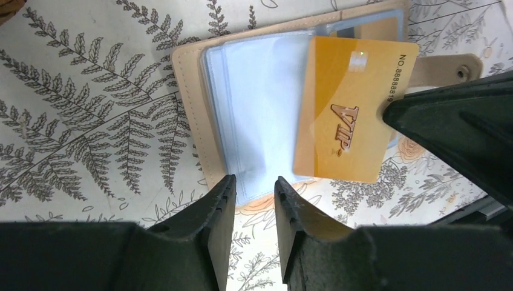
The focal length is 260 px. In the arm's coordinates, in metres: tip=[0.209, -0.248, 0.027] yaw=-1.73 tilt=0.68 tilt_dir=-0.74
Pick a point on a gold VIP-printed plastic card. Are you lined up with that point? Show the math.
Gold VIP-printed plastic card: at (359, 69)
Going straight down, the gripper lands at: (248, 175)
Offset right in the picture: about 0.053 m
Offset up in the picture: about 0.061 m
Picture right, in the arm's axes = (cos(yaw), sin(yaw)) = (cos(-1.73), sin(-1.73)) = (-0.159, -0.987)
Picture up, in the arm's axes = (-sin(yaw), cos(yaw)) = (0.987, -0.159)
Move = offset right * picture right + offset up * picture up = 0.053 * (-0.159, -0.987) + 0.061 * (0.987, -0.159) = (0.052, -0.062) m
Goal = tip + move = (0.209, -0.248) + (0.052, -0.062) = (0.261, -0.310) m
Distance to move = sqrt(0.052^2 + (-0.062)^2) = 0.081 m
Lined up (within 0.02 m)? 0.081 >= 0.02, so no
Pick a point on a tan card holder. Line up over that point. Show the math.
Tan card holder: at (440, 71)
Going straight down, the gripper lands at: (248, 175)
Offset right in the picture: about 0.125 m
Offset up in the picture: about 0.061 m
Picture right, in the arm's axes = (cos(yaw), sin(yaw)) = (cos(-1.73), sin(-1.73)) = (-0.159, -0.987)
Picture up, in the arm's axes = (-sin(yaw), cos(yaw)) = (0.987, -0.159)
Move = offset right * picture right + offset up * picture up = 0.125 * (-0.159, -0.987) + 0.061 * (0.987, -0.159) = (0.040, -0.133) m
Goal = tip + move = (0.209, -0.248) + (0.040, -0.133) = (0.249, -0.381) m
Distance to move = sqrt(0.040^2 + (-0.133)^2) = 0.139 m
Lined up to begin with (within 0.02 m)? 0.139 >= 0.02, so no
